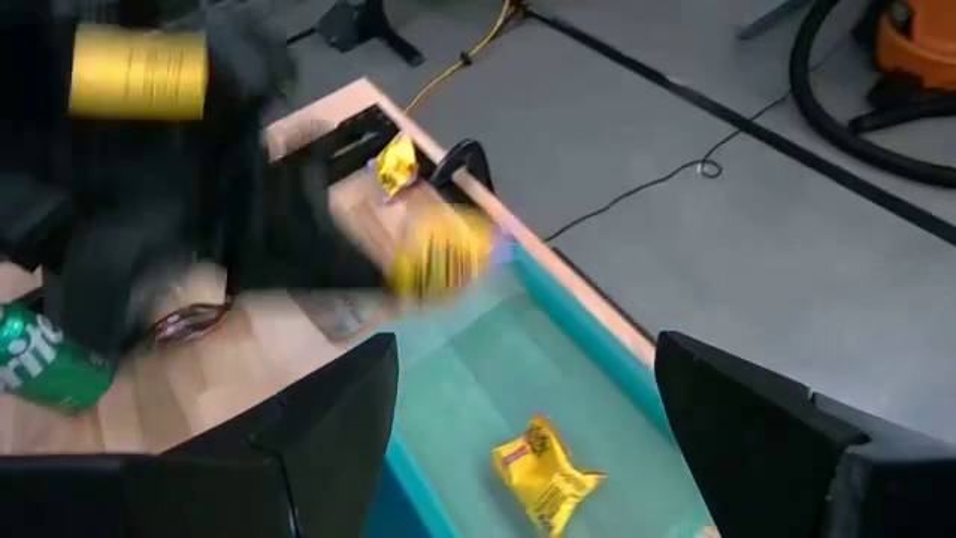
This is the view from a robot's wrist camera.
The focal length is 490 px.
Operator: If the rule is 'grab the bright yellow packet seen at column 436, row 275 unless it is farther from the camera than the yellow candy packet seen at column 548, row 484', should the bright yellow packet seen at column 436, row 275 be grabbed? Return JSON.
Robot: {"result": "yes"}
Operator: In a top-to-bottom list of what's in the photo, would the yellow candy packet seen at column 548, row 484 be placed ahead of the bright yellow packet seen at column 436, row 275? Return JSON.
Robot: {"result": "no"}
